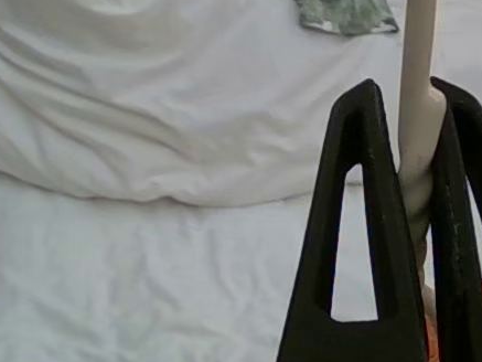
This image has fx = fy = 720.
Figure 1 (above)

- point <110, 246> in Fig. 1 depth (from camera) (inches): 36.1
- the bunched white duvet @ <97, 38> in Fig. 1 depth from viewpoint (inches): 37.2
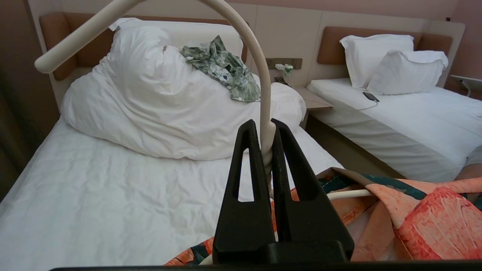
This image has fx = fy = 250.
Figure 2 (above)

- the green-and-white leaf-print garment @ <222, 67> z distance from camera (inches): 38.9
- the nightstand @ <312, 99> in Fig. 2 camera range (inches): 74.1
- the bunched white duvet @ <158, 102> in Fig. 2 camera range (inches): 36.2
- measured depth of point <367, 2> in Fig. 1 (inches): 39.7
